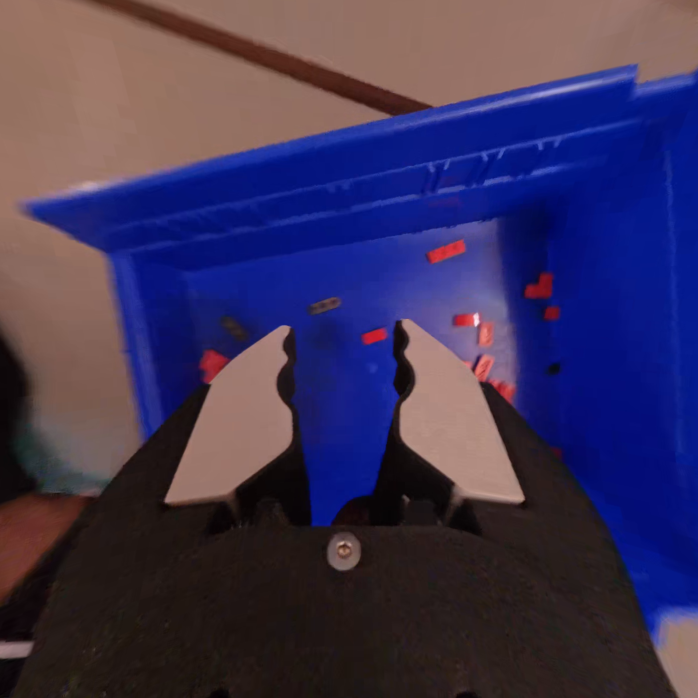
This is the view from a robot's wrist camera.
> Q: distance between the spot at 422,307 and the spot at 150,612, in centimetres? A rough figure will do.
20 centimetres.
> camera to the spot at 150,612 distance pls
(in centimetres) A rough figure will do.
4 centimetres.
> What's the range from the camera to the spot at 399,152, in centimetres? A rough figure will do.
12 centimetres.
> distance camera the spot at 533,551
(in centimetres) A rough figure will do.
5 centimetres.
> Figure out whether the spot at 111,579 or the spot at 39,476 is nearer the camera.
The spot at 111,579.
